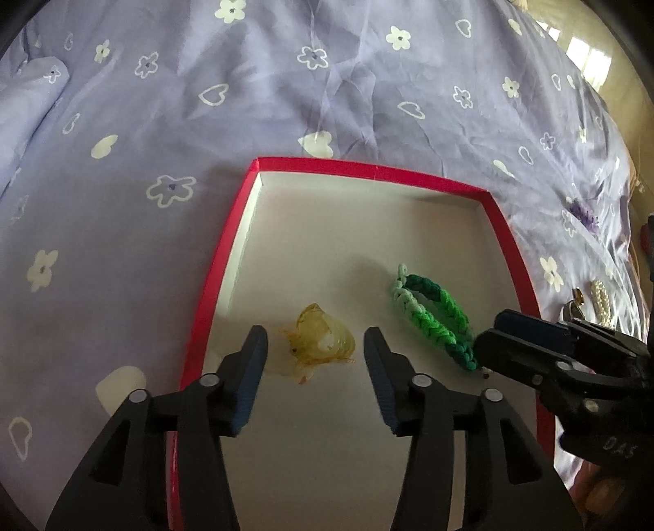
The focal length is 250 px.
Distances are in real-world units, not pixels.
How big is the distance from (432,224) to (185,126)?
25.7 cm

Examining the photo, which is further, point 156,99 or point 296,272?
point 156,99

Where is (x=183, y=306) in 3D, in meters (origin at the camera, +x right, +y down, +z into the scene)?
(-0.075, 0.022, 0.129)

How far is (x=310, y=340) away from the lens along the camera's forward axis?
0.106 meters

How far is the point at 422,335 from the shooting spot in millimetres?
138

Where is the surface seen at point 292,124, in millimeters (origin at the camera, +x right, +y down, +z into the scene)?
(-23, -151, 232)

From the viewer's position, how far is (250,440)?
10.1 centimetres

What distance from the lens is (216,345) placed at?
0.123m

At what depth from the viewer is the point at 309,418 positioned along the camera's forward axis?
110 mm

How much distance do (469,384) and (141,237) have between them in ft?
0.773

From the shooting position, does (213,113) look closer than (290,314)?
No

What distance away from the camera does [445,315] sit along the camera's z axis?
14.0cm

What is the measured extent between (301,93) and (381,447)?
1.086 ft

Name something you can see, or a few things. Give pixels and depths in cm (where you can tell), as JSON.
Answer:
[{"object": "red-rimmed box lid", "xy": [370, 168], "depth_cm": 18.5}, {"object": "green braided bracelet", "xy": [435, 316]}, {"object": "pearl hair clip", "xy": [601, 300]}]

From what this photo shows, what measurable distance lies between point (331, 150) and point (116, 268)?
21.1cm

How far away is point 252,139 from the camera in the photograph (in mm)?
212

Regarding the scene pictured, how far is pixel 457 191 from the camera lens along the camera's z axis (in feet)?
0.620

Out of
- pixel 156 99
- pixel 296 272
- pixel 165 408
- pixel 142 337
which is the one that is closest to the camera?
pixel 165 408
